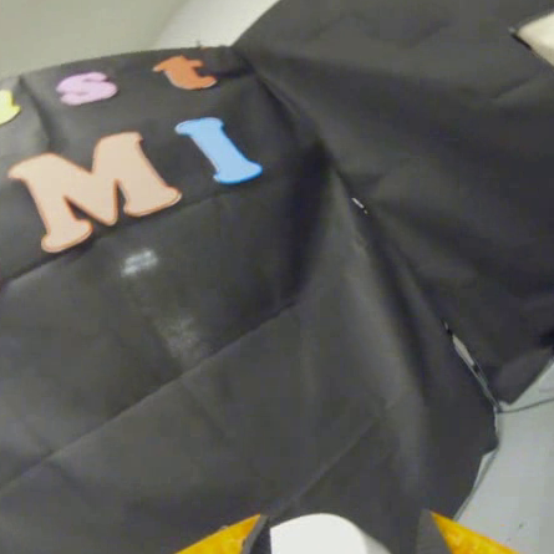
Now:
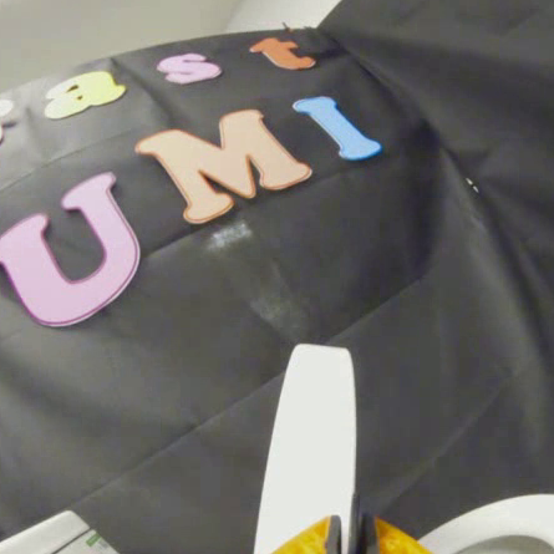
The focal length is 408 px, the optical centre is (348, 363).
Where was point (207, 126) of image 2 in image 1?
[83, 149]
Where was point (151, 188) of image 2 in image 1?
[18, 214]
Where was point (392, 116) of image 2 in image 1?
[283, 137]
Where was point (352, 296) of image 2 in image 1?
[214, 326]
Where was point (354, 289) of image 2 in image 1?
[216, 319]
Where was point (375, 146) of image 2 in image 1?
[255, 168]
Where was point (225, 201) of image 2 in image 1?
[85, 228]
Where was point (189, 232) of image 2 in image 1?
[49, 259]
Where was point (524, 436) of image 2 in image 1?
[400, 469]
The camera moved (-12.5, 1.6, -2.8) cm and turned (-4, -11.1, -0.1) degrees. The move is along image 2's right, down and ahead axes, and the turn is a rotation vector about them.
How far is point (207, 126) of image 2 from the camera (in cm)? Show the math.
Same point in image 1: (83, 149)
Lens distortion: too large to triangulate
Depth: about 75.2 cm
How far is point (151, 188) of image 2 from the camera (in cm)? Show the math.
Same point in image 1: (18, 214)
Lens distortion: too large to triangulate
Depth: about 68.8 cm
